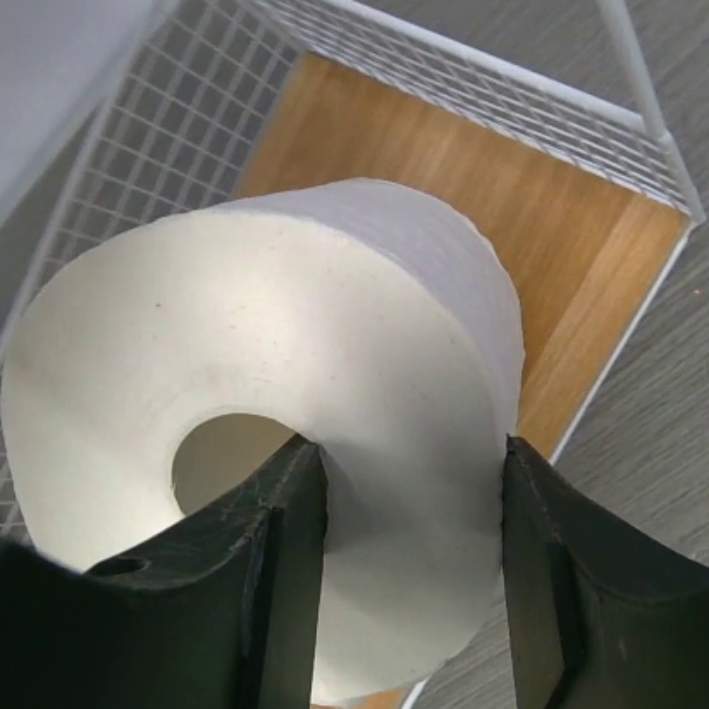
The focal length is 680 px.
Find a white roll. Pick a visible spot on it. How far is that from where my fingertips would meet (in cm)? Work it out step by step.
Where the fingertips would meet: at (416, 455), depth ≈ 14.9 cm
White roll: at (341, 314), depth ≈ 12.4 cm
Ahead = object depth − fingertip depth = 12.4 − 14.9 = -2.5 cm
Right of the fingertips ≈ -1.3 cm
Down from the fingertips ≈ -2.9 cm
Total distance = √(ahead² + right² + down²) = √((-2.5)² + (-1.3)² + (-2.9)²) = 4.0 cm
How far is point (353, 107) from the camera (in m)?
0.284
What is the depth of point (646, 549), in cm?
8.5
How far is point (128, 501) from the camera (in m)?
0.141
